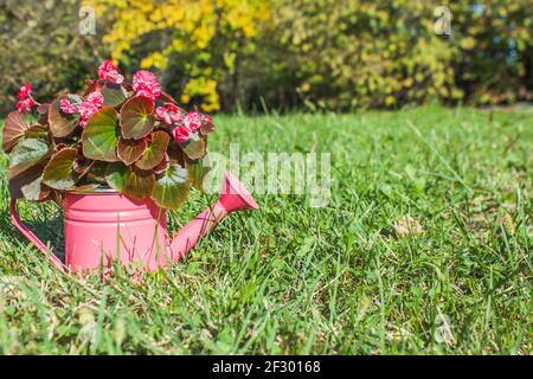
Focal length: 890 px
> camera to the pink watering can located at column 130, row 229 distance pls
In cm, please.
Close to 109.9 cm.
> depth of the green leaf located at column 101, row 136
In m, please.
Roughly 1.069 m.
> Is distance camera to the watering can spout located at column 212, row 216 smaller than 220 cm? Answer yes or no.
Yes
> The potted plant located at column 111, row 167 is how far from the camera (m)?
It's about 1.078 m away.
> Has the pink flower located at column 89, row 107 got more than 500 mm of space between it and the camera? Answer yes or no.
Yes
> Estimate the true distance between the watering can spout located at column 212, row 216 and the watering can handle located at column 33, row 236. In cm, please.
Close to 23.0 cm.
